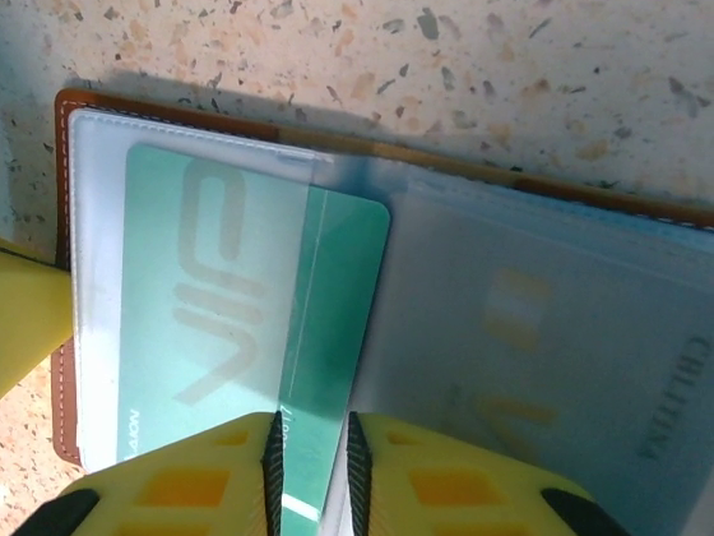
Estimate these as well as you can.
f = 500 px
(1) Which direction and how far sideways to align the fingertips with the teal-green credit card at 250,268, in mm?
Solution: 13 millimeters to the left.
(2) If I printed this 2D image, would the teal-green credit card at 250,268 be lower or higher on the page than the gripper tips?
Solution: Higher.
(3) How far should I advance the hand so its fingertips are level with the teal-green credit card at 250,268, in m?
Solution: Around 0.021 meters.
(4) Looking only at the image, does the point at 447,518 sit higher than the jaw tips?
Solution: No.
